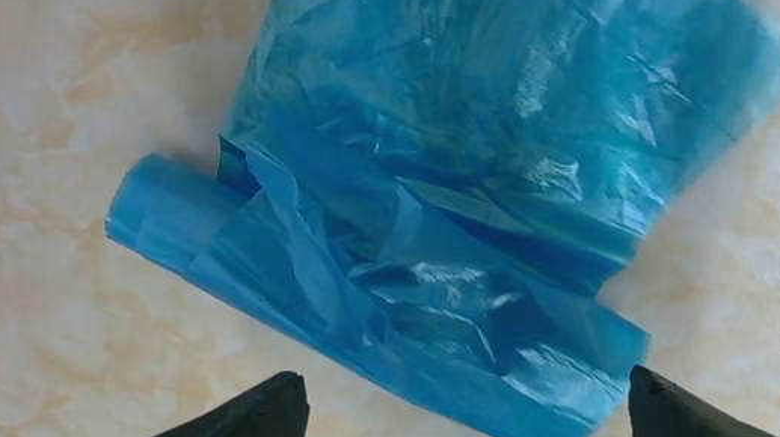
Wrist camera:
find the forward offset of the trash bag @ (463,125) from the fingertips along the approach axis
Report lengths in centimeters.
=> 5
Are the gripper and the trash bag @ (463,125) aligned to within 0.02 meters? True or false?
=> false
